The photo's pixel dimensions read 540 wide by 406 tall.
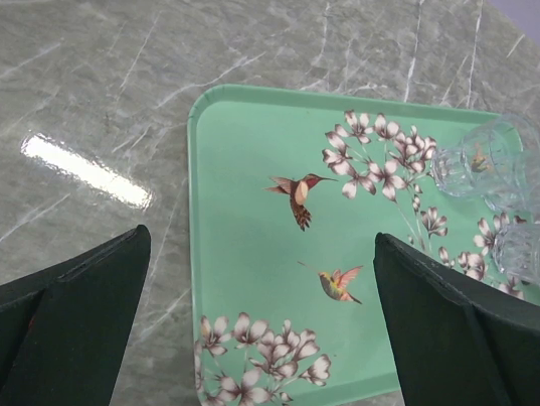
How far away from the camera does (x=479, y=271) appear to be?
0.48 meters

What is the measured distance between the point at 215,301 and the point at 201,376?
62mm

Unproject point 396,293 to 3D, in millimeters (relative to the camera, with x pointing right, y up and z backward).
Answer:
(39, -28, -122)

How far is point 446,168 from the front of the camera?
1.521ft

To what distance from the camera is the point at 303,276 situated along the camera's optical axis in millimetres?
391

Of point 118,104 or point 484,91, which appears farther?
point 484,91

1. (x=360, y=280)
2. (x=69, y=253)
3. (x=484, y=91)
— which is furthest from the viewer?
(x=484, y=91)

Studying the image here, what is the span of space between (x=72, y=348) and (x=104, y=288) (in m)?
0.02

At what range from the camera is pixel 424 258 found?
113mm

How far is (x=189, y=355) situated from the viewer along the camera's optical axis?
0.35 meters

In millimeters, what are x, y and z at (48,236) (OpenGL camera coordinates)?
(-177, -27, -317)

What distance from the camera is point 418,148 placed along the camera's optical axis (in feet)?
1.53

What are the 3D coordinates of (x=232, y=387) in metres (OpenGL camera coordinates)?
(-0.033, -0.164, -0.354)

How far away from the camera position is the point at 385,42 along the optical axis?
47.3cm

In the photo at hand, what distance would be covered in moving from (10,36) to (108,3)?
0.283ft

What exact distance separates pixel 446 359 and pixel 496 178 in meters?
0.47

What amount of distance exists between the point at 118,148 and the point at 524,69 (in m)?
0.58

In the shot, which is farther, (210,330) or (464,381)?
(210,330)

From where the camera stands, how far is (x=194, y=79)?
37.6 cm

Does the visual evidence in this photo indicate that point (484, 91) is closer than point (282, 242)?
No

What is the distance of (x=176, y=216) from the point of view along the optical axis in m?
0.36

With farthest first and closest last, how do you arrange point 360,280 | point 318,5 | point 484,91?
point 484,91, point 318,5, point 360,280

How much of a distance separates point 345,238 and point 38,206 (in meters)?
0.28
